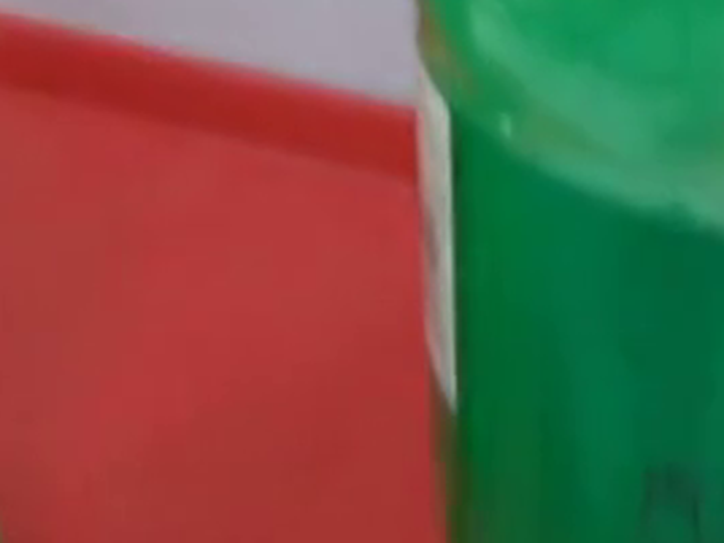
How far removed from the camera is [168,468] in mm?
306

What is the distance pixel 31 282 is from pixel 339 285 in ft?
0.215

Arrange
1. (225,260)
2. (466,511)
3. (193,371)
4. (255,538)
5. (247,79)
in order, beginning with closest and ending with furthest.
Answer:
(466,511) → (255,538) → (193,371) → (225,260) → (247,79)

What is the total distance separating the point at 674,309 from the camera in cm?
12.4

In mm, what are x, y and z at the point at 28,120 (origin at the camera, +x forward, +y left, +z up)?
(387, 77, 35)

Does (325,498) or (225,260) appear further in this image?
(225,260)

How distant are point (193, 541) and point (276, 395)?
38mm

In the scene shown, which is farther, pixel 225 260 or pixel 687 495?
pixel 225 260

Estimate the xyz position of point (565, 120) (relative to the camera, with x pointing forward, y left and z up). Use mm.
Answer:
(123, -15, 11)

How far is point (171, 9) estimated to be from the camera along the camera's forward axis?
0.372m

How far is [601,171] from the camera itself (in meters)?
0.121

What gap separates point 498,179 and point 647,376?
19mm

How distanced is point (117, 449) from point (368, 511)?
0.168ft

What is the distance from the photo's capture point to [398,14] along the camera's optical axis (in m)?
0.344

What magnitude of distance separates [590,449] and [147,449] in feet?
0.598

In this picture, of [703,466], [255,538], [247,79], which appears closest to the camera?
[703,466]

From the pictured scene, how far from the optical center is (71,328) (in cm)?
33.6

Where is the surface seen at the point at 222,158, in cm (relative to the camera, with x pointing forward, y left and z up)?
(37.1, 3.1, 2.5)

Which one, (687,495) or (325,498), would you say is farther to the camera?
(325,498)

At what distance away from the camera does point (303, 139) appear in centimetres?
36.9

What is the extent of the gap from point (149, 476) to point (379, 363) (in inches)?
2.00

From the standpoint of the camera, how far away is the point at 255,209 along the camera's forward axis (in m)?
0.359

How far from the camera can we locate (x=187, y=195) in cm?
36.4
